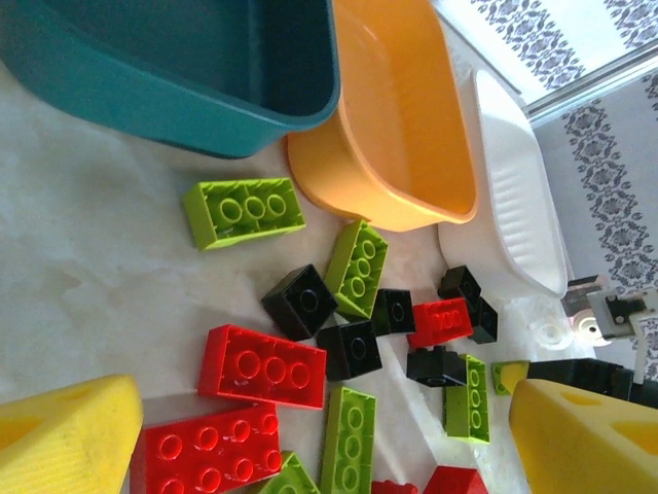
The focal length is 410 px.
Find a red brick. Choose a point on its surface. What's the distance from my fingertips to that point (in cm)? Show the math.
Where the fingertips would meet: pixel (325, 398), depth ≈ 9.4 cm
Red brick: pixel (267, 365), depth ≈ 20.6 cm
Ahead = object depth - fingertip depth = 20.6 - 9.4 = 11.2 cm
Right of the fingertips ≈ -2.8 cm
Down from the fingertips ≈ 2.4 cm
Total distance = √(ahead² + right² + down²) = √(11.2² + (-2.8)² + 2.4²) = 11.8 cm
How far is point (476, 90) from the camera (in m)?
0.395
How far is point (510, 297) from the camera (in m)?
0.412
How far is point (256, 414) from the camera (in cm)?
19.1
